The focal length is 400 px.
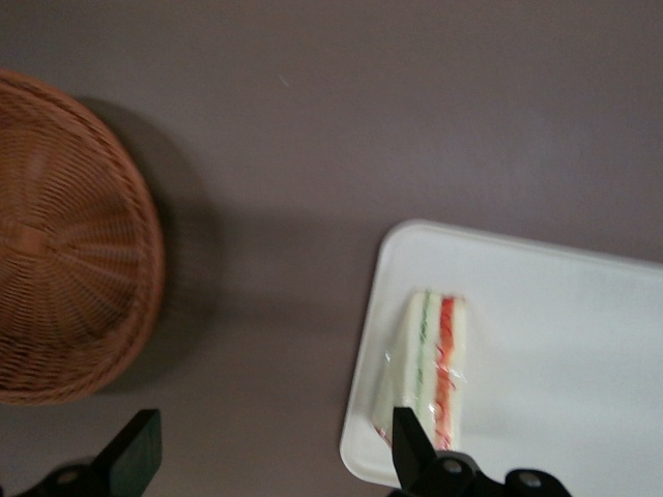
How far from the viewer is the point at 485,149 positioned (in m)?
0.354

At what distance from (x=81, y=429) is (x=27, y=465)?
79 millimetres

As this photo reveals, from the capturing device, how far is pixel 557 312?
0.368 meters

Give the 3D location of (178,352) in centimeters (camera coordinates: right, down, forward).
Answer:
(-15.7, 10.0, 40.5)

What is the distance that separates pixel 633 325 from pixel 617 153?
15.6cm

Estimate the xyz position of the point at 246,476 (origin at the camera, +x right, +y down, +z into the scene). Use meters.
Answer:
(-0.094, 0.236, 0.423)

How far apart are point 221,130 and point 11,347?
12.14 inches

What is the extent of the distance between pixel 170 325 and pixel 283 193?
0.176 metres

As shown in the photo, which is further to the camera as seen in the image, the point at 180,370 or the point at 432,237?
the point at 180,370

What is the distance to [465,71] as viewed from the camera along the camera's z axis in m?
0.346

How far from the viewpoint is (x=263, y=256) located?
384 mm

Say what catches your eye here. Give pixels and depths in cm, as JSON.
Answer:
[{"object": "tray", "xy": [558, 342], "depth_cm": 37.2}, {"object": "sandwich", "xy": [430, 363], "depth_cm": 33.9}]

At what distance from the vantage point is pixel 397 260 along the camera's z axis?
0.372 metres

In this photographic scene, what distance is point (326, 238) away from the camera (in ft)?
1.237

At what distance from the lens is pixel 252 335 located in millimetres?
397

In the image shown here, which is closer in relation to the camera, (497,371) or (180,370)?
(497,371)

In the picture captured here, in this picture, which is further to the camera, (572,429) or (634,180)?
(572,429)

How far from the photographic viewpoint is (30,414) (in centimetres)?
42.8
